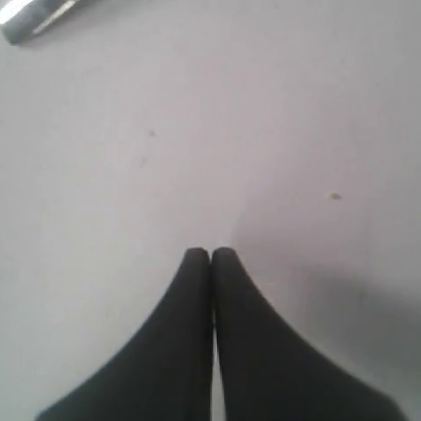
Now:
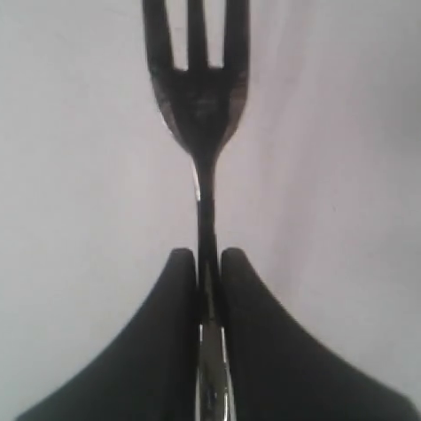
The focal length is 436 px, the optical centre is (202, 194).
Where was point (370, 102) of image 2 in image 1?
out of view
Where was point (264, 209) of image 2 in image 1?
out of view
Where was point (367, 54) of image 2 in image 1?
out of view
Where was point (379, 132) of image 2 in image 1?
out of view
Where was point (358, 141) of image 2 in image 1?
out of view
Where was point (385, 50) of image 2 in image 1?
out of view
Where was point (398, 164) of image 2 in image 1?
out of view
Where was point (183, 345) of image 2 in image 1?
on the gripper
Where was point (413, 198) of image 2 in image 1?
out of view
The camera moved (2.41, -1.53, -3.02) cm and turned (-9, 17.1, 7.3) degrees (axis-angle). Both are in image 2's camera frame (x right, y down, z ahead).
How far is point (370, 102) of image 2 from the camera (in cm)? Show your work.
Match in image 1: out of view, so can't triangulate
Depth ≈ 14.9 cm
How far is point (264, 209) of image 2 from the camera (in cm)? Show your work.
Match in image 1: out of view, so can't triangulate
Depth ≈ 16.2 cm
